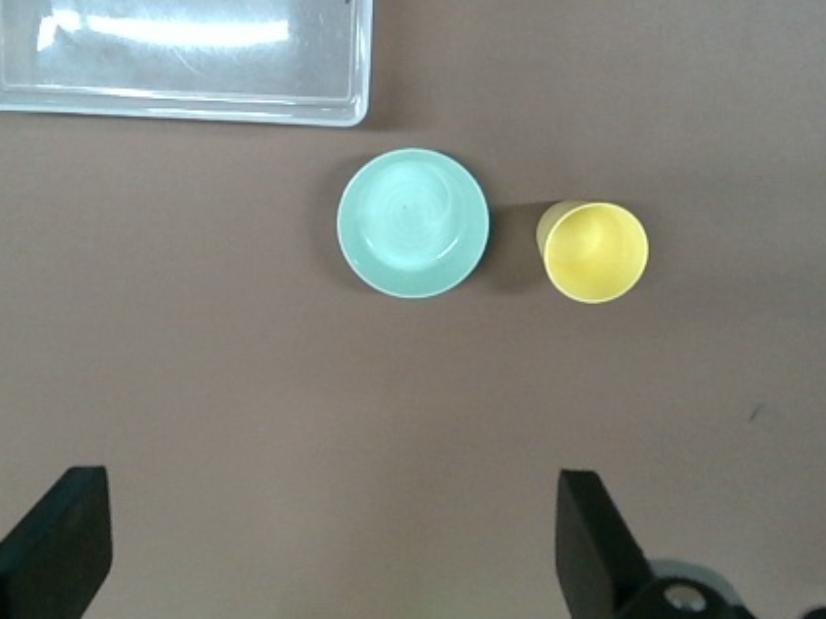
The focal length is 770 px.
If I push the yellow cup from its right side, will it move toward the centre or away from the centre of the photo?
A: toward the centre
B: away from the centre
A
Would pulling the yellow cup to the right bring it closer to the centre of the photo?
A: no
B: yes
A
